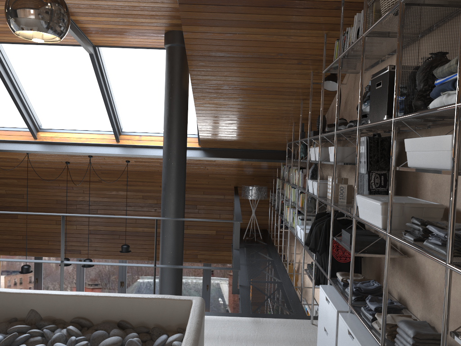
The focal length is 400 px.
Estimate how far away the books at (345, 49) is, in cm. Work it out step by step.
Edge pixels: (345, 36), (342, 62)
Physical size ≈ 21.3 cm
Size in the image = sqrt((345 - 342)^2 + (62 - 36)^2) = 26 px
Depth = focal length * physical size / size in the image = 400 * 21.3 / 26 = 327.7 cm
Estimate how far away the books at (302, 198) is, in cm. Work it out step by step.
Edge pixels: (302, 192), (301, 206)
Physical size ≈ 18.2 cm
Size in the image = sqrt((302 - 301)^2 + (206 - 192)^2) = 14 px
Depth = focal length * physical size / size in the image = 400 * 18.2 / 14 = 520.0 cm
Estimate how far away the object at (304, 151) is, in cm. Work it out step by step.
Edge pixels: (303, 141), (303, 159)
Physical size ≈ 22.7 cm
Size in the image = 159 - 141 = 18 px
Depth = focal length * physical size / size in the image = 400 * 22.7 / 18 = 504.4 cm
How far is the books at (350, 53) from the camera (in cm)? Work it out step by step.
Edge pixels: (345, 36), (342, 59)
Physical size ≈ 18.8 cm
Size in the image = sqrt((345 - 342)^2 + (59 - 36)^2) = 23 px
Depth = focal length * physical size / size in the image = 400 * 18.8 / 23 = 327.0 cm
